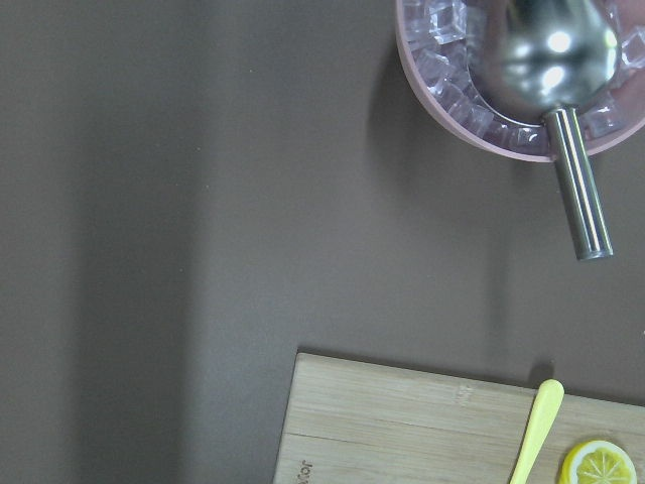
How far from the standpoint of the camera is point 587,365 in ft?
1.364

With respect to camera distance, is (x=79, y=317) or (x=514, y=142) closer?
(x=514, y=142)

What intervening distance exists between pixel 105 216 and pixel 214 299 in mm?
110

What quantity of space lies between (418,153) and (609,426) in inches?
11.78

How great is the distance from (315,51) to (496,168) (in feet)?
0.585

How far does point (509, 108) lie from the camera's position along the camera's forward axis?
0.310 metres

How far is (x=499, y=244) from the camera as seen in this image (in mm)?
400

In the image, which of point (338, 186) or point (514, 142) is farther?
point (338, 186)

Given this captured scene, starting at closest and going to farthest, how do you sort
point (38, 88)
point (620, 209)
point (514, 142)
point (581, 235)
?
point (581, 235) < point (514, 142) < point (38, 88) < point (620, 209)

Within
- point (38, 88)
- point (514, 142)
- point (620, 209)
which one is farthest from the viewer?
point (620, 209)

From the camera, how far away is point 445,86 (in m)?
0.321

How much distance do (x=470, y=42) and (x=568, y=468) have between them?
36.6 centimetres

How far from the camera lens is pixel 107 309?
381 millimetres

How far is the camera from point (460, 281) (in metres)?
0.400

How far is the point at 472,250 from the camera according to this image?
0.399 metres

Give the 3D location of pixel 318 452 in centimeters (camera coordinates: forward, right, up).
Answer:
(39.9, -0.4, -18.2)

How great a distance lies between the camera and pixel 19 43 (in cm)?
35.7

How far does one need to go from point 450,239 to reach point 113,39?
31.5 centimetres

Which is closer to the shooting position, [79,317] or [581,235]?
[581,235]

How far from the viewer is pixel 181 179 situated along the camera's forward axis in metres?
0.376

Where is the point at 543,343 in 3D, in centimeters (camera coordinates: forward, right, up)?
(41.1, 19.4, -9.1)

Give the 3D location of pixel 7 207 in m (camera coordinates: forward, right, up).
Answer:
(0.368, -0.250, 0.026)

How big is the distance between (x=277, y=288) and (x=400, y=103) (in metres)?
0.184
